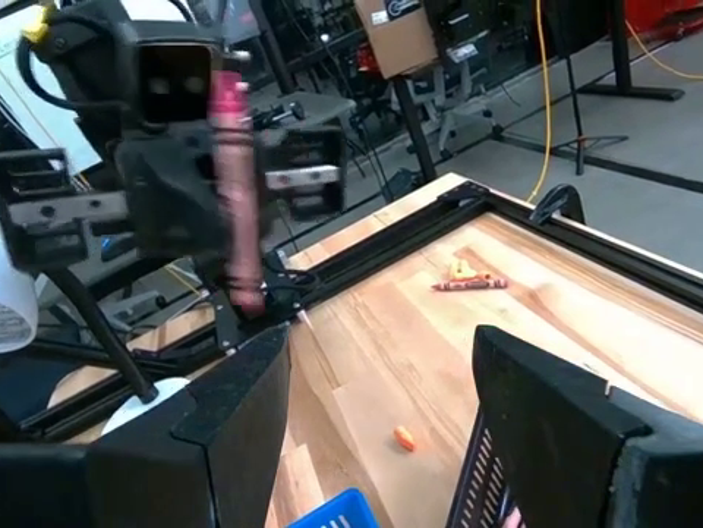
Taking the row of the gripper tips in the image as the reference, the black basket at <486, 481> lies below it.
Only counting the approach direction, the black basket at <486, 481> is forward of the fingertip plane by 16.1 cm.
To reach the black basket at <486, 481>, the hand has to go right.
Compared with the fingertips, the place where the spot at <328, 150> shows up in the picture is higher.
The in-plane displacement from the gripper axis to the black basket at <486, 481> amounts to 8.9 cm right and 20.4 cm down.
